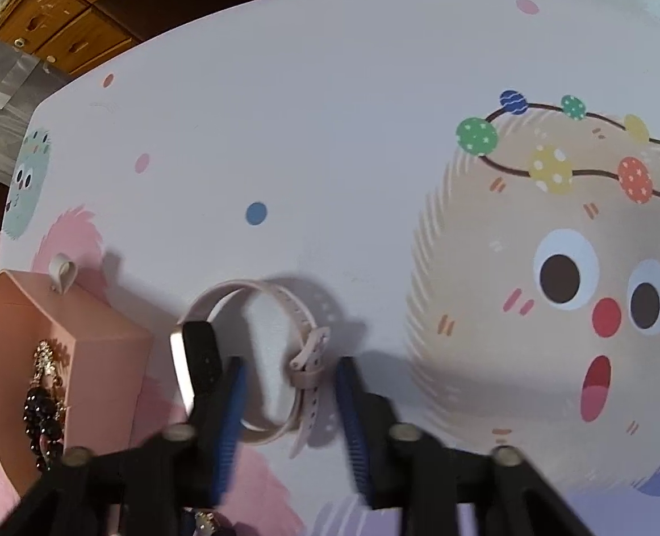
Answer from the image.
Point [572, 125] — depth (meters)? -> Roughly 0.112 m
Depth estimate for point [312, 99], please. [meters] -> Roughly 0.148 m
From where this photo was taken, how far away is point [405, 294] (meters)? -> Roughly 0.127 m
